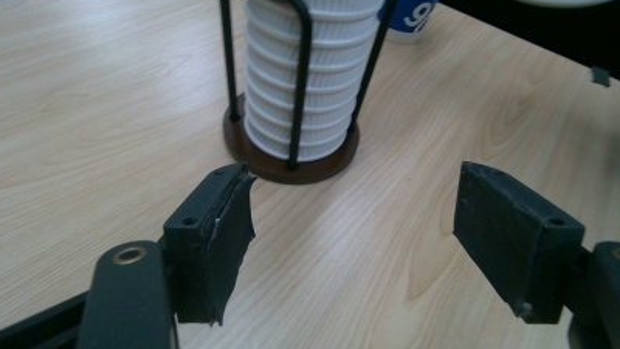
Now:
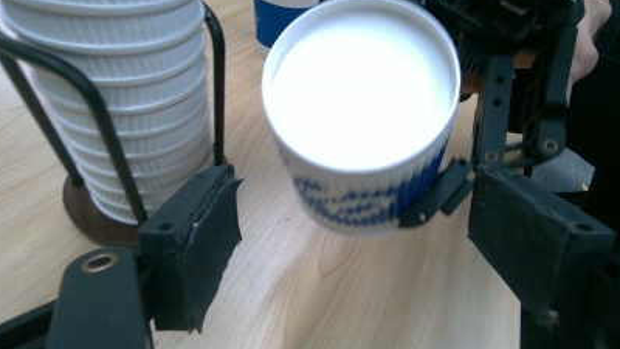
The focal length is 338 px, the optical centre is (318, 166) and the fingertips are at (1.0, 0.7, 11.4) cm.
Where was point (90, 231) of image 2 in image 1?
[243, 159]
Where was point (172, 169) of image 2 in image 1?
[326, 127]
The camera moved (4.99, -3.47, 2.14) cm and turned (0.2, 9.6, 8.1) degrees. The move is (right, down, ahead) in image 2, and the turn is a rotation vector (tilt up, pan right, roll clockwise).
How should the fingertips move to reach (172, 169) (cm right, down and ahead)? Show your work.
Match in image 1: (326, 127)
Lens distortion: small
Corrected for the turn = (326, 127) rotated by (-0.2, -9.6, -8.1) degrees = (264, 131)
Parallax in x = 264 - 172 = 92 px
Pixels from centre = 264 - 318 = -54 px
Depth = (focal length · move right - pixels from centre · move ahead) / parallax = (338 · 4.99 - (-54) · 2.14) / 92 = (1686.62 - (-115.56)) / 92 = 1802.18 / 92 = 19.6 cm
Right of the camera = (x - centre x) · depth / focal length = (172 - 318) · 19.6 / 338 = -8.5 cm
Down from the camera = (y - centre y) · depth / focal length = (169 - 166) · 19.6 / 338 = 0.2 cm
Offset = (right, down, depth) - fingertips = (-8.5, 0.2, 19.6) - (1.0, 0.7, 11.4) = (-9.5, -0.5, 8.2) cm
Would closing now pinch that exact spot? no
